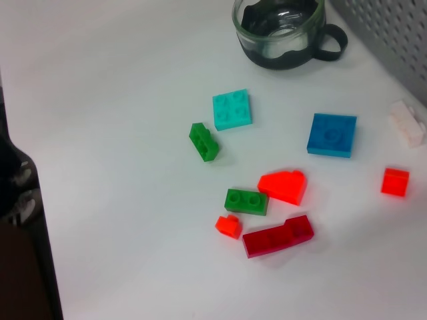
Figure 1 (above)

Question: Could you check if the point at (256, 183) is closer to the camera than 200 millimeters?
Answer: Nope.

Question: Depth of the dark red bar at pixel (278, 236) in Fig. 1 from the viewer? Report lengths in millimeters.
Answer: Around 288 millimeters.

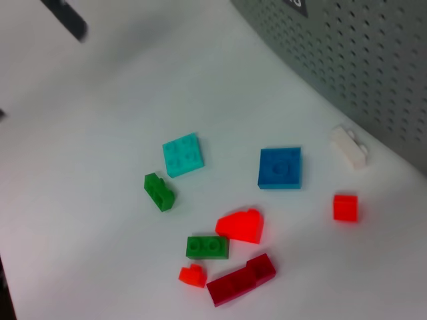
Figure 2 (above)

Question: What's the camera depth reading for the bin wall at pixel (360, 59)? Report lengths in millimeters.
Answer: Around 241 millimeters.

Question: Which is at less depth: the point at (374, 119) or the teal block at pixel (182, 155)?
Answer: The point at (374, 119).

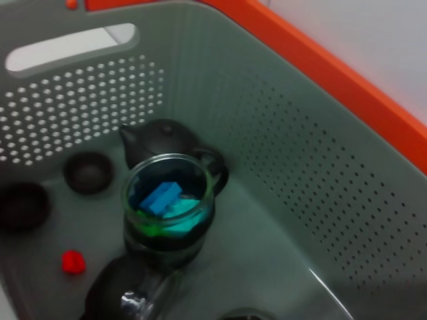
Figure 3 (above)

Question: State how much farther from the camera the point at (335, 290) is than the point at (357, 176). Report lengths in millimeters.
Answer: Around 65 millimeters.

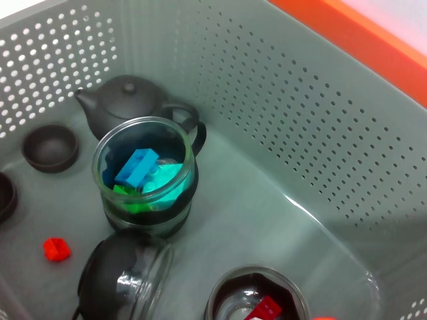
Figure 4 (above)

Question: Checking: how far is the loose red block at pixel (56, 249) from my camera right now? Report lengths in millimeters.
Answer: Around 333 millimeters.

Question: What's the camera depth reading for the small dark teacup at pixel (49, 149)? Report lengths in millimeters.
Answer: Around 380 millimeters.

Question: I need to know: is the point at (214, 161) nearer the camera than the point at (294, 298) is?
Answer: Nope.

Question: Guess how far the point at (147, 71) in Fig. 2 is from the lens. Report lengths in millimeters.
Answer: Around 423 millimeters.

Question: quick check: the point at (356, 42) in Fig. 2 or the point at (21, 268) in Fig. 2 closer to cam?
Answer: The point at (356, 42) in Fig. 2.

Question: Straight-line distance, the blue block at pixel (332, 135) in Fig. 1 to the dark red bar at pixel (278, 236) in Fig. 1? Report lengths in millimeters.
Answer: Around 88 millimeters.

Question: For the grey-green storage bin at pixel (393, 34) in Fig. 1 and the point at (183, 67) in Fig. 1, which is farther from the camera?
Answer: The point at (183, 67) in Fig. 1.

